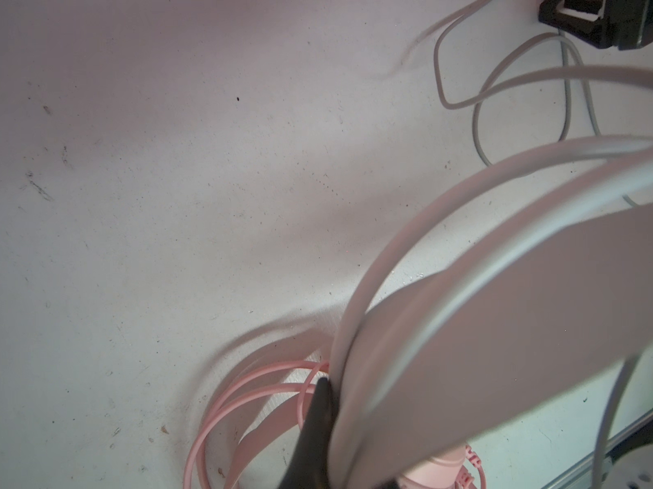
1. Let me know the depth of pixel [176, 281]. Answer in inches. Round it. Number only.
9
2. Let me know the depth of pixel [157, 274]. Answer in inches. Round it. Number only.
9
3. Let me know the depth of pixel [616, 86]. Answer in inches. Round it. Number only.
12
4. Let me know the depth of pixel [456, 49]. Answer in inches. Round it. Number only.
10
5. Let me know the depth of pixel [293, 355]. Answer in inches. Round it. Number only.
10
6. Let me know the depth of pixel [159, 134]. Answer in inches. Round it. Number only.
8
